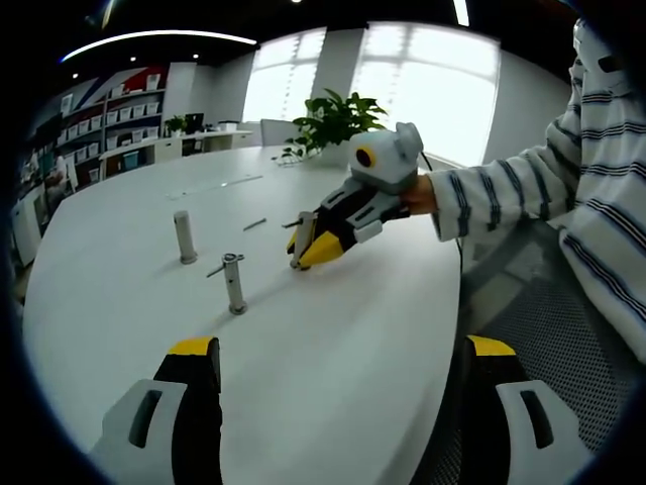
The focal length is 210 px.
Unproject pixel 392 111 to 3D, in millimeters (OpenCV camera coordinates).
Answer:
(669, -1666, 2172)

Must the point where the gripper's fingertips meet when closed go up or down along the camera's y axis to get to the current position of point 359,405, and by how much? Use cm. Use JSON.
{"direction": "down", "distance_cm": 6.5}

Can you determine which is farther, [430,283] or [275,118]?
[275,118]

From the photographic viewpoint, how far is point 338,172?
82.0 cm

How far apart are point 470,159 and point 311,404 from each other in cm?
261.5

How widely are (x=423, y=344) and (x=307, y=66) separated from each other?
3776 mm

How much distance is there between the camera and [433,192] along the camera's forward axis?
253 mm

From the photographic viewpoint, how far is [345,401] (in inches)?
5.36

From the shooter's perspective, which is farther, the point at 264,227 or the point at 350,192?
the point at 264,227

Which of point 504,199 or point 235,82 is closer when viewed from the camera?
point 504,199

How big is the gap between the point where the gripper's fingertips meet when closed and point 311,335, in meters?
0.081

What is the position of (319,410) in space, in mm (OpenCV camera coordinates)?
(-13, 122, 126)

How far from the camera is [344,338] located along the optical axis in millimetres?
191

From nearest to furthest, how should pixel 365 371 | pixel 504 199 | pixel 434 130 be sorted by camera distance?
1. pixel 365 371
2. pixel 504 199
3. pixel 434 130

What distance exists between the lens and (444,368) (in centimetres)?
17.1

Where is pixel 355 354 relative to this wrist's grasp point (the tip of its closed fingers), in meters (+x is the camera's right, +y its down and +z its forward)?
(0.013, 0.038, 0.063)

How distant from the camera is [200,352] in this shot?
0.252 ft

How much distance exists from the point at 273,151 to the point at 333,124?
1.489 feet

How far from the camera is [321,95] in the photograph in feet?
8.079

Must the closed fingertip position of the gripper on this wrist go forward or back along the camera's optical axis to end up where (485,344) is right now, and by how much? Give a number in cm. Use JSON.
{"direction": "back", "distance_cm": 2.9}

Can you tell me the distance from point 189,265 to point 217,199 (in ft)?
0.768

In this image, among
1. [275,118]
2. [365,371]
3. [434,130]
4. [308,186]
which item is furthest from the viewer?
[275,118]

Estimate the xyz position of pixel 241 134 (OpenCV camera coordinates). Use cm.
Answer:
(-147.5, -174.5, 273.0)

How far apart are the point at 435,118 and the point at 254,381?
270.0 cm

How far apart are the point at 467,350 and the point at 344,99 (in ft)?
9.955

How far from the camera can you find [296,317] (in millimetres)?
202

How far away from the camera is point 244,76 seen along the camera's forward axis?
10.126ft
